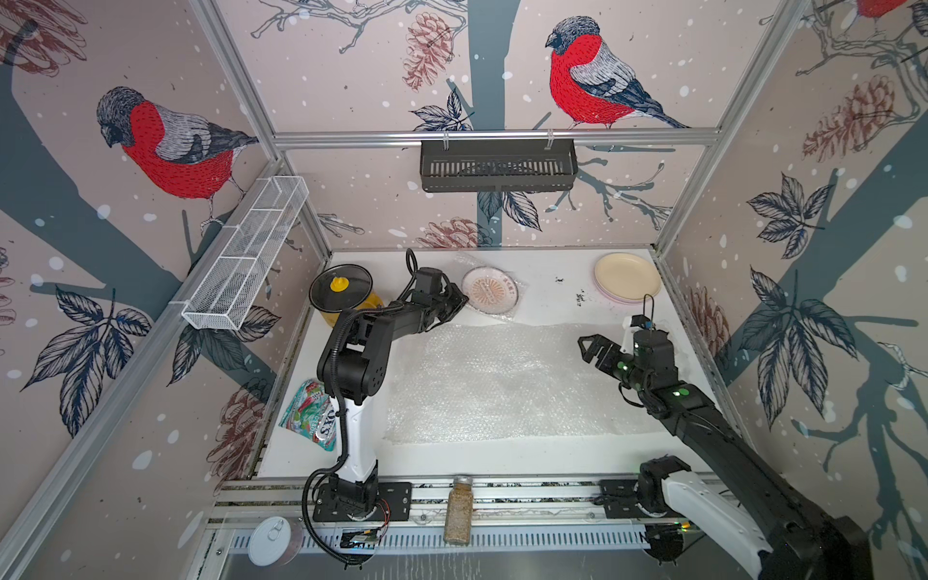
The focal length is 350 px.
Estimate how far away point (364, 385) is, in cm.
54.2
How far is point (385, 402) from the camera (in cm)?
86.9
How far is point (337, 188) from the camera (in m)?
1.092
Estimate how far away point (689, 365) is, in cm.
94.4
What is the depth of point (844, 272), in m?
0.610
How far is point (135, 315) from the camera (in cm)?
59.2
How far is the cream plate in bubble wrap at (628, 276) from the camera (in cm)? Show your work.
Edges: (596, 276), (659, 276)
True span ≈ 20.6 cm
Span in the image = 659 − 596 = 63 px
Distance = focal length × true span ÷ span in the image = 350 × 20.6 ÷ 63 = 114.4 cm
